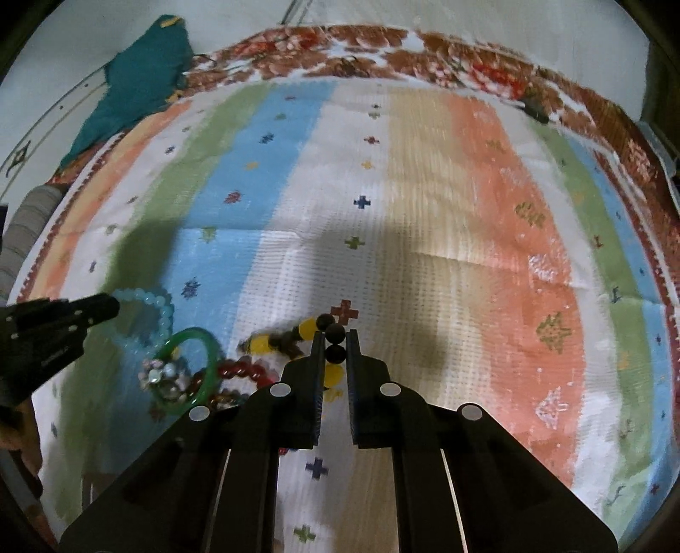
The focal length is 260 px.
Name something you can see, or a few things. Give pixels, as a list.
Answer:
- green bangle [203,337]

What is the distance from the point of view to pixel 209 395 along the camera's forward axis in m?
0.157

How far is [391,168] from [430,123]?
0.463 feet

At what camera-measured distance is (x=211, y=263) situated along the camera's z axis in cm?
22.0

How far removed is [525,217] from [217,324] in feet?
1.057

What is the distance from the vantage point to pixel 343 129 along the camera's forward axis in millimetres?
309

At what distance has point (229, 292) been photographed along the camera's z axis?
0.204 metres

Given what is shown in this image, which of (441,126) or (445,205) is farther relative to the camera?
(441,126)

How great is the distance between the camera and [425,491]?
0.132 ft

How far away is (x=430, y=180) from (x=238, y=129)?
294 millimetres

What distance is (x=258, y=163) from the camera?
286 mm

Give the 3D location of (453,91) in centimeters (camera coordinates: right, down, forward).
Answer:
(22.5, -36.8, 38.3)

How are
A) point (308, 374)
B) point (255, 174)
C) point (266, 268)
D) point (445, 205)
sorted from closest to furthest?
point (308, 374), point (266, 268), point (445, 205), point (255, 174)

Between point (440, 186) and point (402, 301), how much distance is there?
0.141 metres

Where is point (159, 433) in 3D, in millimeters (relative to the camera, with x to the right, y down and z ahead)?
(-150, 129, 150)

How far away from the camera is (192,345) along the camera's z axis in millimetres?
185

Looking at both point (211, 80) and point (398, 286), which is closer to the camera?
point (398, 286)

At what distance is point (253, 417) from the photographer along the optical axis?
0.064 metres
